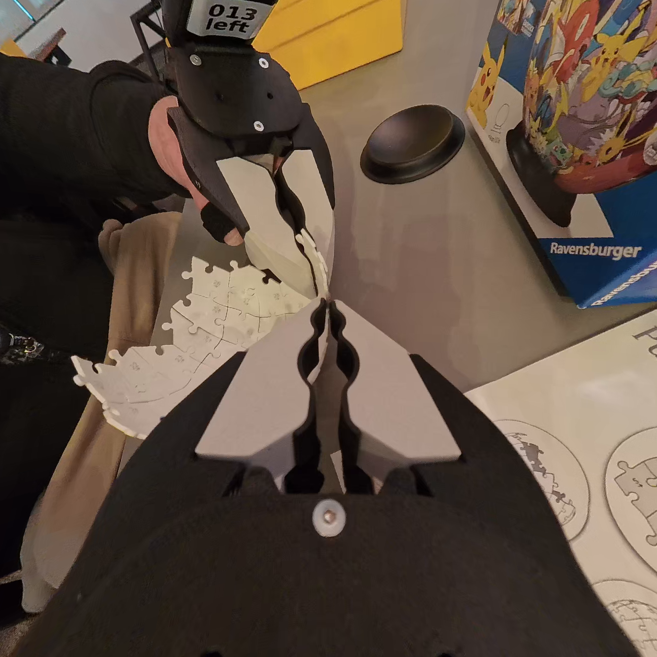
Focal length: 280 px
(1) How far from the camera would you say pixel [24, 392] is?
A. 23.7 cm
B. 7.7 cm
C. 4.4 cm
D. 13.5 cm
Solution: A
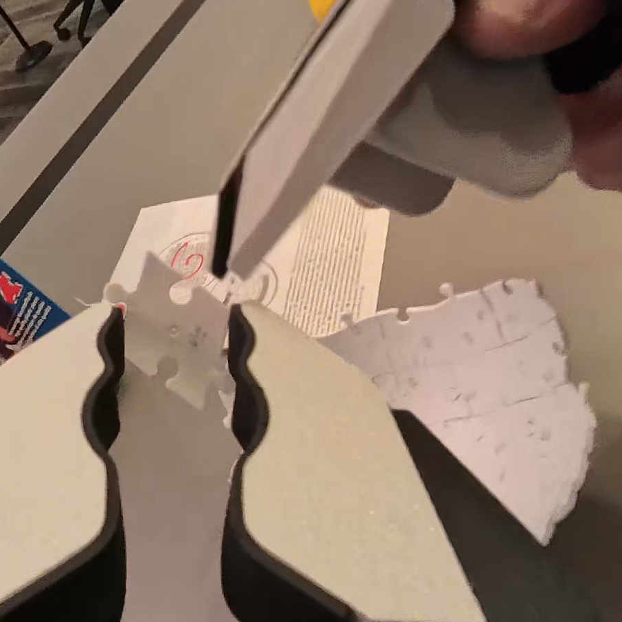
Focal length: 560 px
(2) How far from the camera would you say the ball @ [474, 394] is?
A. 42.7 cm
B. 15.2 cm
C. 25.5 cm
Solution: C
